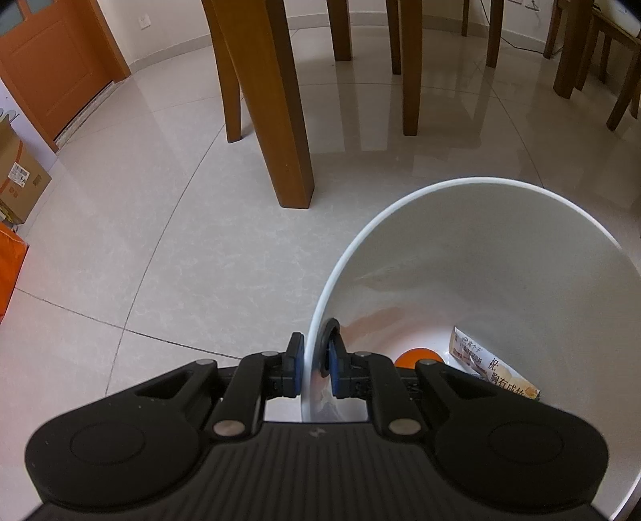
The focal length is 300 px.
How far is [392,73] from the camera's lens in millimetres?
723

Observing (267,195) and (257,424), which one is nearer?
(257,424)

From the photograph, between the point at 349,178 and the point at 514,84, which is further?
the point at 514,84

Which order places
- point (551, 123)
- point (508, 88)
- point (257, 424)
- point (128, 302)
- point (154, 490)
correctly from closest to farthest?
point (154, 490) → point (257, 424) → point (128, 302) → point (551, 123) → point (508, 88)

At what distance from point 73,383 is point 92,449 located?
56.2 centimetres

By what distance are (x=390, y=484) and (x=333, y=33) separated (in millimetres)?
1045

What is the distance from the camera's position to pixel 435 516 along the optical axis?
3.5 cm

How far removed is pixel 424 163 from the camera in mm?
523

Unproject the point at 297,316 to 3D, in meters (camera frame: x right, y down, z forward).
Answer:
(-0.027, 0.061, 0.413)

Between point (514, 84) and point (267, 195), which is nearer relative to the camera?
point (267, 195)

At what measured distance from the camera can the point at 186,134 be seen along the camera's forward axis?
2.246ft

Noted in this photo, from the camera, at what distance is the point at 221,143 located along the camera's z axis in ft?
2.07

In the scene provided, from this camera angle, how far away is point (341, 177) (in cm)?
52.8

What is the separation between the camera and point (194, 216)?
53.0 centimetres

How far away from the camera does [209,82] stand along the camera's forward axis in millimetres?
848

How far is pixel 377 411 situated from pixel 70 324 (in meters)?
0.65

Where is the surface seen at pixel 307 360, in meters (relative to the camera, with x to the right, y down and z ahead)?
(-0.004, 0.033, 0.108)

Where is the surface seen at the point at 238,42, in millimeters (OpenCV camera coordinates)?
(-89, -260, 259)

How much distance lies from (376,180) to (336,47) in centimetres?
61.2

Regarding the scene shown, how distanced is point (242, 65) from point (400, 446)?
1.255ft

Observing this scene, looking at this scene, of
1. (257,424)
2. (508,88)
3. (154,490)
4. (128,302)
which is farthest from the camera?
(508,88)

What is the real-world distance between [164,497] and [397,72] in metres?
0.96

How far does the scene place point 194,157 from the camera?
624 mm
